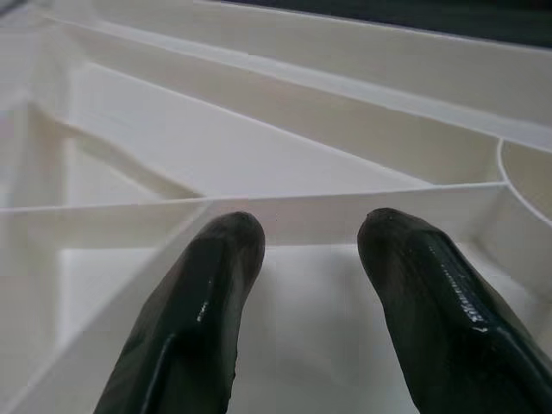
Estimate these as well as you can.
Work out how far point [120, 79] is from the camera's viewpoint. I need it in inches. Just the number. 8.5
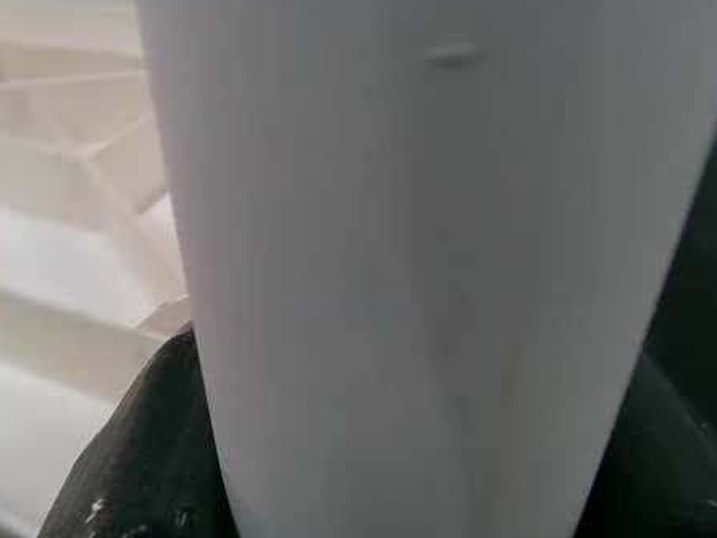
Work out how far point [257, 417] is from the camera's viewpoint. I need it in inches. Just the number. 2.2
